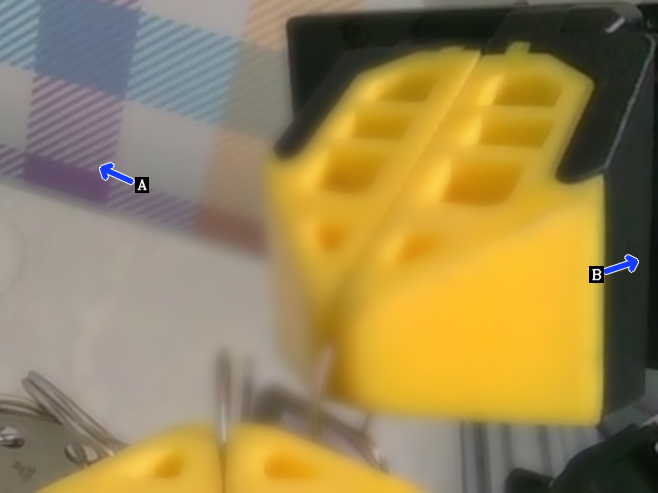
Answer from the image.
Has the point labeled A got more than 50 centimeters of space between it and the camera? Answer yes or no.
Yes
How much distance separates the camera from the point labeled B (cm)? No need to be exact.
13 centimeters
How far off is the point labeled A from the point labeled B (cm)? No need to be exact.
70 centimeters
